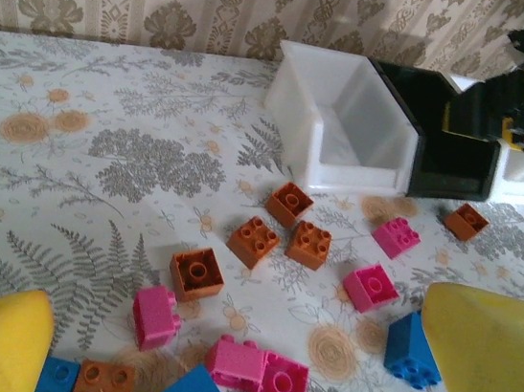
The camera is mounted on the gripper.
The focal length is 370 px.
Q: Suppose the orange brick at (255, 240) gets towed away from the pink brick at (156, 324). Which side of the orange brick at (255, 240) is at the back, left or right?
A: Left.
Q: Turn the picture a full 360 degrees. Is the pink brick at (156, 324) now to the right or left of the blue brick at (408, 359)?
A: Left.
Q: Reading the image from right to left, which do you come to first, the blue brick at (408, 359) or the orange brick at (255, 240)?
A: The blue brick.
